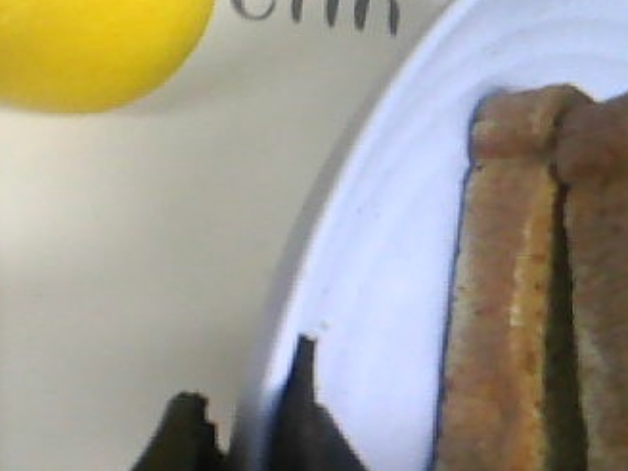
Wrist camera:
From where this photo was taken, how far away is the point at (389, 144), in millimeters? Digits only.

166

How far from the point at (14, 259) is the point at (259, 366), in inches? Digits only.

4.3

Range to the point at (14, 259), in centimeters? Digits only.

21.1

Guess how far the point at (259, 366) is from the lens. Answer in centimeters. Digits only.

12.0

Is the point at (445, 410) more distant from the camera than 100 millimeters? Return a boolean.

true

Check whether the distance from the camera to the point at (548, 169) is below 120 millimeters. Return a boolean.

false

